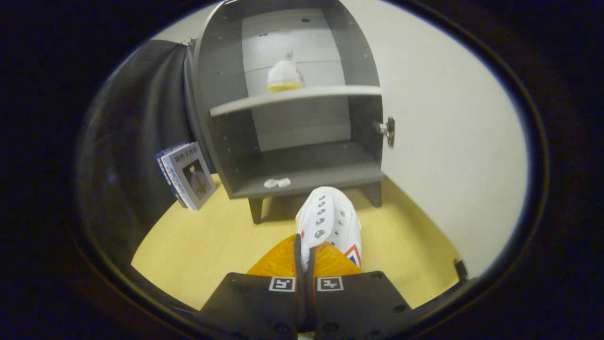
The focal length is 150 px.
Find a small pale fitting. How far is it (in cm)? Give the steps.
Location: (277, 182)
Endpoints: (263, 184), (290, 182)
Span in the image = √((290 - 263)² + (184 - 182)²) = 27 px
True span ≈ 6.1 cm
Depth = focal length · true span / span in the image = 150 · 6.1 / 27 = 33.9 cm
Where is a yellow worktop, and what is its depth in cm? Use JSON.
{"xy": [198, 241], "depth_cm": 32.6}
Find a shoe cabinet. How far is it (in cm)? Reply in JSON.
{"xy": [292, 108], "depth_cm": 49.1}
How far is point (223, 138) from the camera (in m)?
0.28
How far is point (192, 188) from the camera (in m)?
0.44
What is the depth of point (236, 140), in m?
0.35
